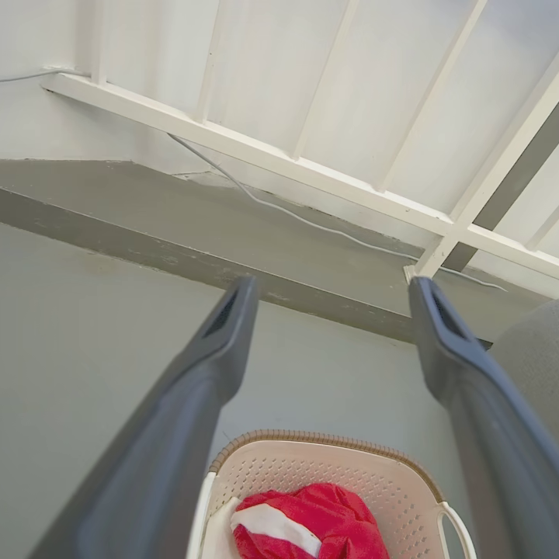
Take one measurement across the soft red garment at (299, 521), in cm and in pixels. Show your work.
Real span ≈ 18.3 cm
Edges: (231, 521), (375, 521)
Span in the image = 375 - 231 = 144 px
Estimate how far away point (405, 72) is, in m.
0.881
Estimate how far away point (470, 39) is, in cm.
83.1
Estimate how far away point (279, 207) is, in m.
0.890
